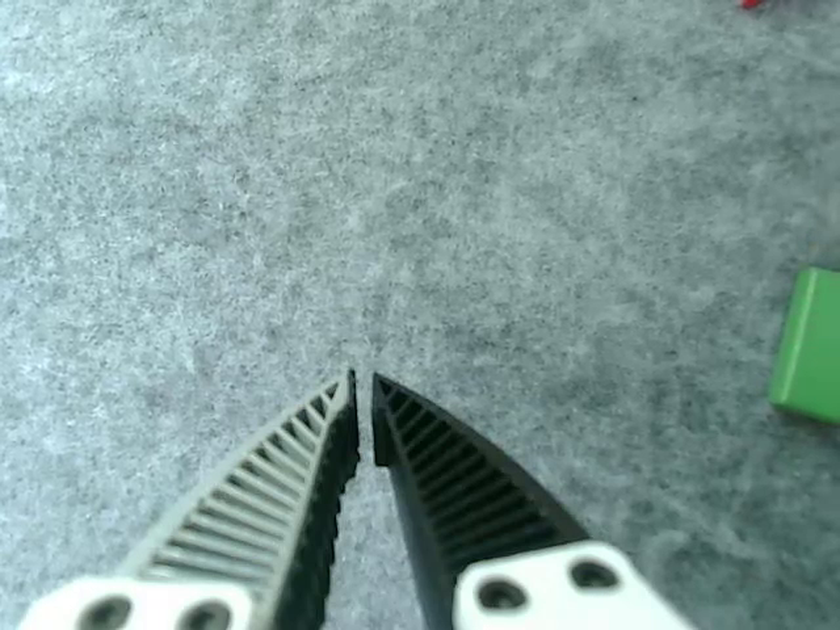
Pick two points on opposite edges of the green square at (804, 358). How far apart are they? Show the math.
Physical span ≈ 3.4 cm
Endpoints: (804, 271), (804, 415)
Apparent span = 415 − 271 = 144 px
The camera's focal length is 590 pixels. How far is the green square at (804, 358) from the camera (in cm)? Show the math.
Depth = focal length × physical span ÷ apparent span = 590 × 3.4 ÷ 144 = 13.9 cm
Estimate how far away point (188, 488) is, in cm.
15.7
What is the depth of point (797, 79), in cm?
15.0
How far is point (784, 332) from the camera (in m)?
0.141
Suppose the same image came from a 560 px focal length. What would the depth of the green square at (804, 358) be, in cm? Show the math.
Depth = focal length × physical span ÷ apparent span = 560 × 3.4 ÷ 144 = 13.2 cm
